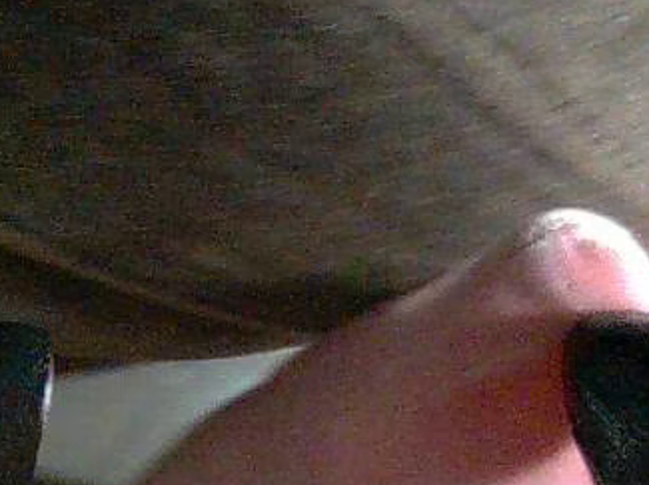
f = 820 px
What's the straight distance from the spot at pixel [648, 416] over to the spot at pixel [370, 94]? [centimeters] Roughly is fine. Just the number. 6
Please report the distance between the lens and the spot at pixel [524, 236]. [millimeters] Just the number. 109
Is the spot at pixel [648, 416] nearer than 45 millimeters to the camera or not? no
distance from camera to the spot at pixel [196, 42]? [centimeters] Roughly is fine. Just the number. 12
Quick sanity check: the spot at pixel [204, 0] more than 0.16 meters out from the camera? no
